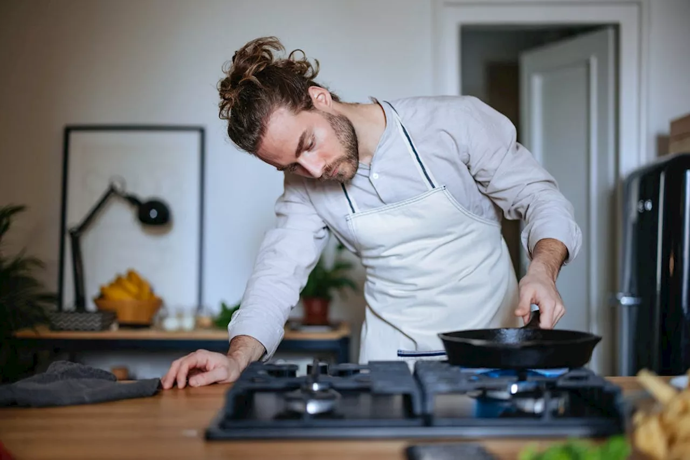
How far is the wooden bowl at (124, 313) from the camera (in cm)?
335.5
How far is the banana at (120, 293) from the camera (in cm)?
338.3
